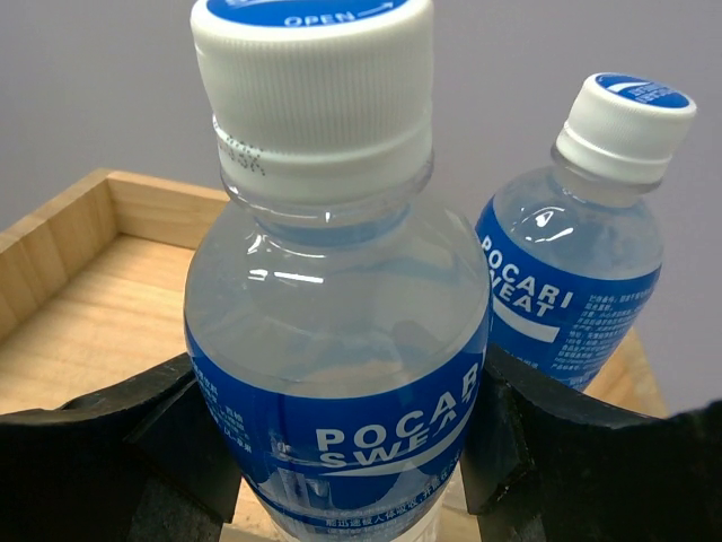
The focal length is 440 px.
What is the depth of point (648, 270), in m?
0.14
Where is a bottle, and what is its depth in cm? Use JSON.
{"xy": [570, 237], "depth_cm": 13.8}
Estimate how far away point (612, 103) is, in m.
0.12
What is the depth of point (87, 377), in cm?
26.1
